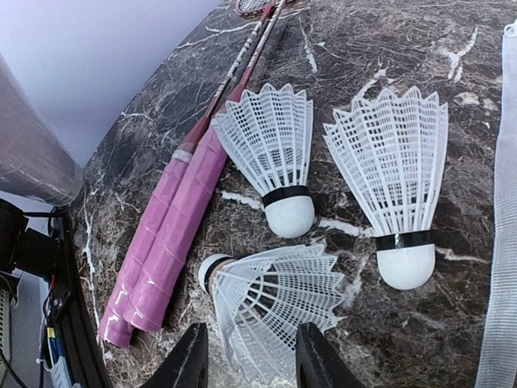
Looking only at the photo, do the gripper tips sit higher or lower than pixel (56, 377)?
higher
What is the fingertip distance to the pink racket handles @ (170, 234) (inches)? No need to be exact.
4 in
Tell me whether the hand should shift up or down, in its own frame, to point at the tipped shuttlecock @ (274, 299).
down
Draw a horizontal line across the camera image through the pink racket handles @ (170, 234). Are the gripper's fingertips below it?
yes
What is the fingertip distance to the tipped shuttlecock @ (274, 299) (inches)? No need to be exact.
2 in
